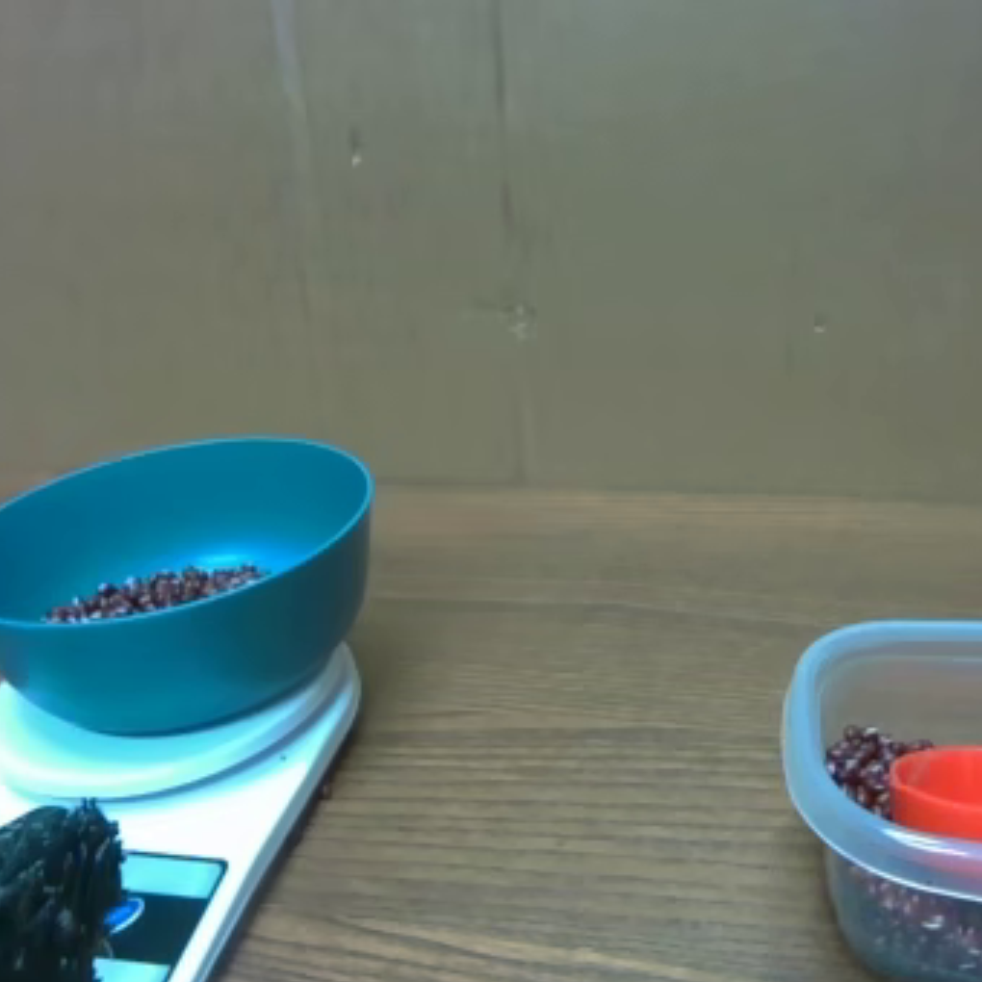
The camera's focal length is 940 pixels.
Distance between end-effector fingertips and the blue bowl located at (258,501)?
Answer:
399 mm
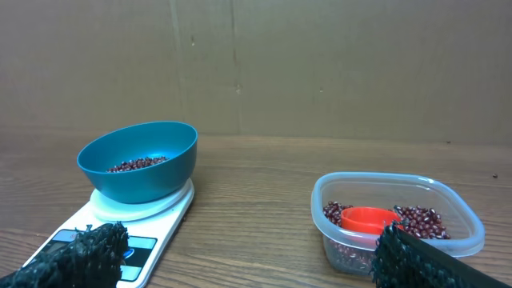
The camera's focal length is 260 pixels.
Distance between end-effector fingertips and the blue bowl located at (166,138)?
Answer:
400 mm
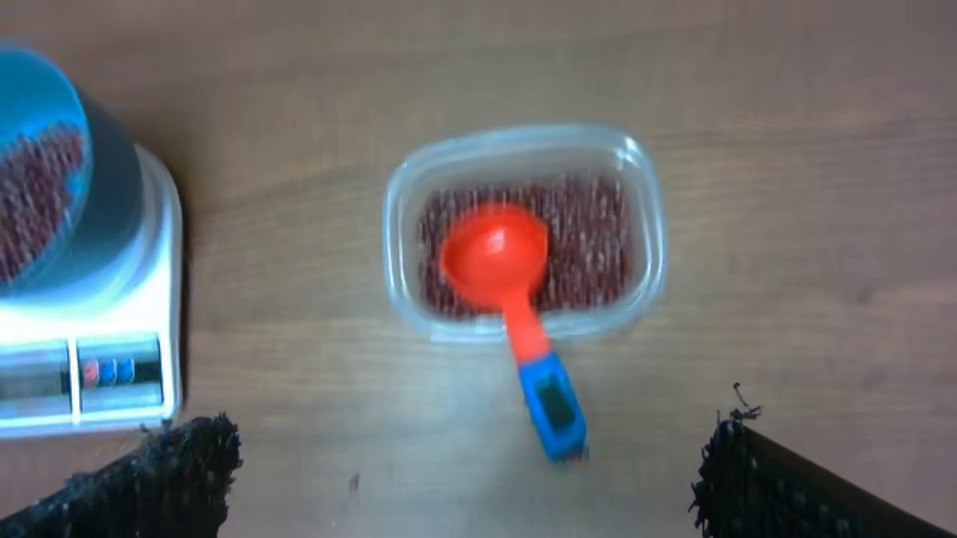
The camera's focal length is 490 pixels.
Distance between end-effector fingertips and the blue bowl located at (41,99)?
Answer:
427 mm
